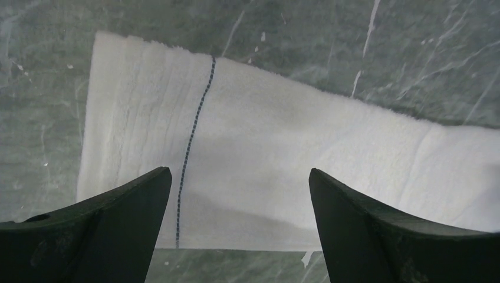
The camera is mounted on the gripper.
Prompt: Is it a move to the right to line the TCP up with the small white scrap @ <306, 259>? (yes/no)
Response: Yes

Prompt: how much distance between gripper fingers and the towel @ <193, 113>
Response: About 74 millimetres

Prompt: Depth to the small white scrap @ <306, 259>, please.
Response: About 279 millimetres

